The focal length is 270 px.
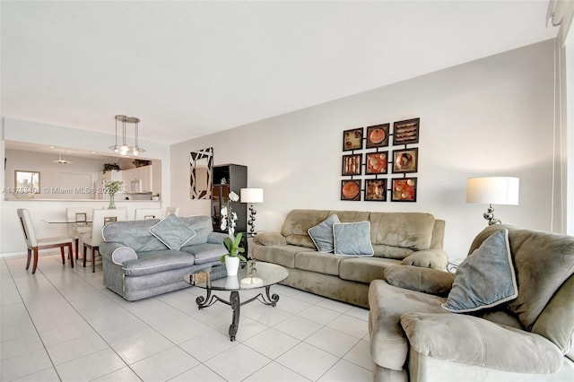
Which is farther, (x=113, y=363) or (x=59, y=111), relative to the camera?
(x=59, y=111)

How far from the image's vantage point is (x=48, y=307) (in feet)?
8.98

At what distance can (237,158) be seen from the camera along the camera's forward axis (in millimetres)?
5395

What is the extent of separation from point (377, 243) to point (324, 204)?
1111 mm

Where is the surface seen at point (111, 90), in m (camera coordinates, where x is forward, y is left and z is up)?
(3.59, 2.37, 1.36)

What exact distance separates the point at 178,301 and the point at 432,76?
3899 mm

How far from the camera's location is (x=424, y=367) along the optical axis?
122 cm

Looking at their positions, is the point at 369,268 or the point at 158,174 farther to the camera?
the point at 158,174

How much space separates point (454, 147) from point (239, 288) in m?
2.75

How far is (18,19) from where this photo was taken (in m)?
2.18

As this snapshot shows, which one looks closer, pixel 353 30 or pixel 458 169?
pixel 353 30

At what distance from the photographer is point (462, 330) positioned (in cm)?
121

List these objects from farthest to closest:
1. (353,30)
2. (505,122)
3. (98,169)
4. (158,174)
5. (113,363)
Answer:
(98,169) > (158,174) > (505,122) > (353,30) > (113,363)

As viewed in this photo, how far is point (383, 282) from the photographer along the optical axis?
7.23 feet

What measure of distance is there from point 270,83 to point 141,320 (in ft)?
9.76

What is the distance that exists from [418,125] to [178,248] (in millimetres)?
3469

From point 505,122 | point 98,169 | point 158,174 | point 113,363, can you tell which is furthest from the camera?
point 98,169

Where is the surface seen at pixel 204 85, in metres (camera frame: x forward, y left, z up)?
(3.48, 1.09, 1.38)

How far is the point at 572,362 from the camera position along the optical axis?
1189mm

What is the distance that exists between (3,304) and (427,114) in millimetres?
5127

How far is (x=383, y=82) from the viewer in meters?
3.41

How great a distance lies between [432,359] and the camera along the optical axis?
1.22 meters

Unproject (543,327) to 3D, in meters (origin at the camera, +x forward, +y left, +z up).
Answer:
(1.20, -1.16, -0.62)
